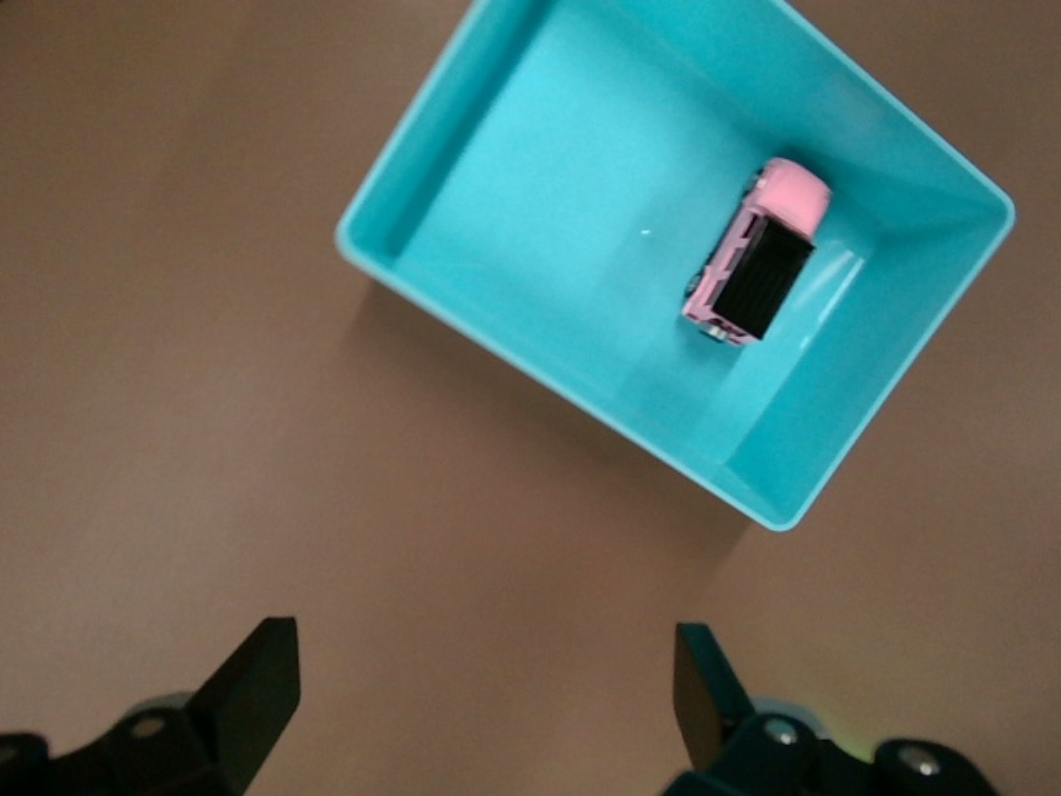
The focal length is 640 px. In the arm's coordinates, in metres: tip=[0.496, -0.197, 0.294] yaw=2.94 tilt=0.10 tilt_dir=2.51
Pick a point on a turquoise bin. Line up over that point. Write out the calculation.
Turquoise bin: pixel (576, 150)
Where the gripper would land: (477, 419)
Gap right in the image ≈ 0.071 m
Gap up in the image ≈ 0.184 m
Image right, in the arm's axes = (cos(yaw), sin(yaw)) = (cos(2.94), sin(2.94)) = (-0.980, 0.200)
Image up, in the arm's axes = (-sin(yaw), cos(yaw)) = (-0.200, -0.980)
Move = gap right * image right + gap up * image up = 0.071 * (-0.980, 0.200) + 0.184 * (-0.200, -0.980) = (-0.106, -0.166) m
Target = tip + move = (0.496, -0.197) + (-0.106, -0.166) = (0.390, -0.363) m
Distance to move = sqrt((-0.106)^2 + (-0.166)^2) = 0.197 m
Lined up before the move (within 0.02 m)? 0.197 >= 0.02, so no
